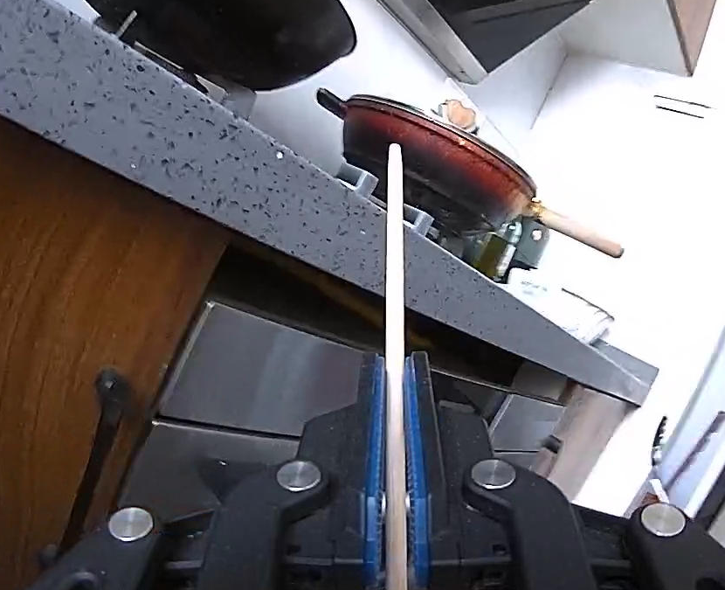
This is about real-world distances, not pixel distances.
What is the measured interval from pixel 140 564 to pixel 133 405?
22.5 cm

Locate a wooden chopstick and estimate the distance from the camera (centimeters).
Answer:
(395, 263), 15.5 centimeters

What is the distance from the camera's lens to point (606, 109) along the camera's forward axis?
1230 mm

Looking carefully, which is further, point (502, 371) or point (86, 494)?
point (502, 371)

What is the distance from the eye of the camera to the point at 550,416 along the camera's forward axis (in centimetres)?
69.1

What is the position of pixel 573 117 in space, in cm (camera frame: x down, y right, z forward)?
(-46.3, 55.8, 129.1)

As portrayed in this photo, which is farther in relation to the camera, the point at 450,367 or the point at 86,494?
the point at 450,367

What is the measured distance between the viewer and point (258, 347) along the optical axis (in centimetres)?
30.6

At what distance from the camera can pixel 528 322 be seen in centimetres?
45.8

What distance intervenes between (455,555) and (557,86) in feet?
4.946

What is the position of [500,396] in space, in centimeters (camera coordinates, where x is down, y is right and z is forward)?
(11.0, 14.6, 55.6)

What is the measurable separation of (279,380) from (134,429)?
0.312 feet

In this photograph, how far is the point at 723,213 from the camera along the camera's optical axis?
3.229 feet

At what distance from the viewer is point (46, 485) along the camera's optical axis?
0.244m

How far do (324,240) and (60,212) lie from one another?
0.128 metres

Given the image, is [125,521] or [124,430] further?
[124,430]

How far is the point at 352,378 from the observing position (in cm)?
37.5

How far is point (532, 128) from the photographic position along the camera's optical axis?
1364mm
